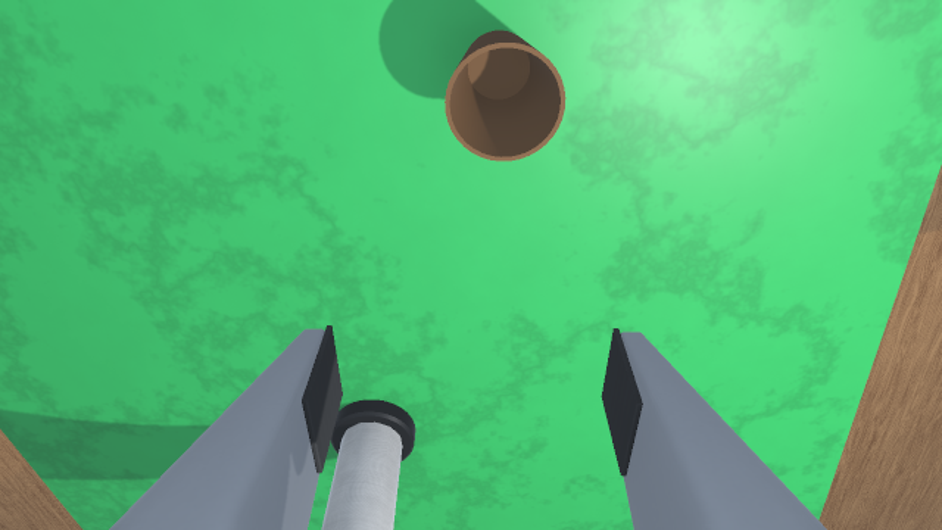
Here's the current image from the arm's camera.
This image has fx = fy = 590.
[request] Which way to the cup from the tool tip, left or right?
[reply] right
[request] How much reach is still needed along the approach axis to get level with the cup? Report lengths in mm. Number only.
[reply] 364
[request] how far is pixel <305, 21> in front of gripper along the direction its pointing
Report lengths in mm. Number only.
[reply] 366
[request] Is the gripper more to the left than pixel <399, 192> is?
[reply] No
